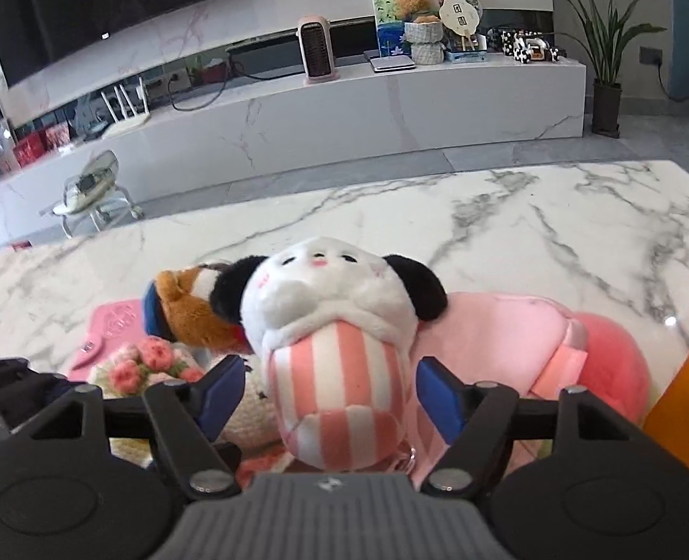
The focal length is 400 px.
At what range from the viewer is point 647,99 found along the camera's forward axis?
149.6 centimetres

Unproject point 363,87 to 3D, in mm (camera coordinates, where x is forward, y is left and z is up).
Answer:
(1274, -69, 650)

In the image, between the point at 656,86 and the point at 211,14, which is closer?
the point at 211,14

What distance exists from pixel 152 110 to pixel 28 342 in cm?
144.4

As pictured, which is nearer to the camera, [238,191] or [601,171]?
[601,171]

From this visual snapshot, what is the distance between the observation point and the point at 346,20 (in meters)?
1.360

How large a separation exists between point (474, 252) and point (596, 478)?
0.934ft

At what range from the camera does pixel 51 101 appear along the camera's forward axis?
141.9 cm

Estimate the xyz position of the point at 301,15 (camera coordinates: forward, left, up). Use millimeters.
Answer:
(1317, 158, 1009)

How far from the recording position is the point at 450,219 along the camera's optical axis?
1.199 ft

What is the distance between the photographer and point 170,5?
1150 mm

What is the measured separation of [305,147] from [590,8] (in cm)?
141.6

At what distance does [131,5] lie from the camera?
44.36 inches

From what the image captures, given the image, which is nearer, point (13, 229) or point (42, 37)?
point (42, 37)

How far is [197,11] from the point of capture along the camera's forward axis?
1.265 m

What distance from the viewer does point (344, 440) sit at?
0.139 m

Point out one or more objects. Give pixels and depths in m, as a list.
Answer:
- marble counter (556,238): 0.321 m

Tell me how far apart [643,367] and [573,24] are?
72.26 inches
